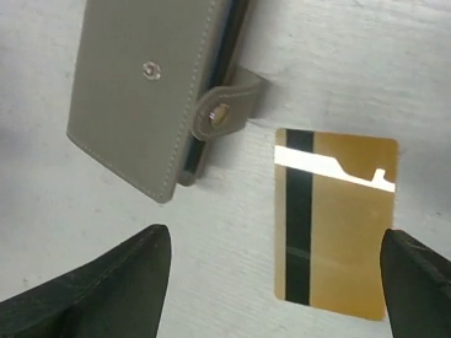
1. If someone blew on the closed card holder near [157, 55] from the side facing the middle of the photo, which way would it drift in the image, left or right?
left
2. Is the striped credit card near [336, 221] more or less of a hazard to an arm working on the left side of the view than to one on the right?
less
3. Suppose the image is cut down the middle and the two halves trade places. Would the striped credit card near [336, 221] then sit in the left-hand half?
yes
